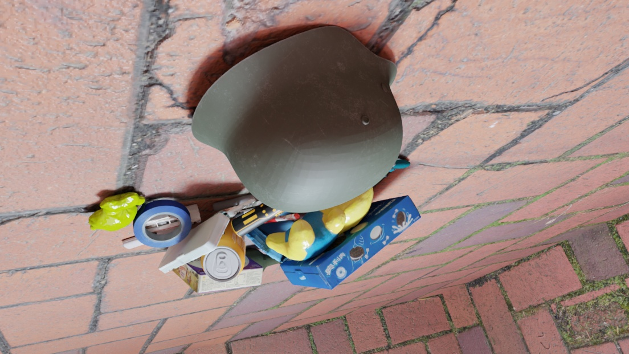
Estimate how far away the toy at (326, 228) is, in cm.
97.7
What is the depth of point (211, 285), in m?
1.041
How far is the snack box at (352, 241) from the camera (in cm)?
103.8
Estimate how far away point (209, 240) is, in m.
0.892
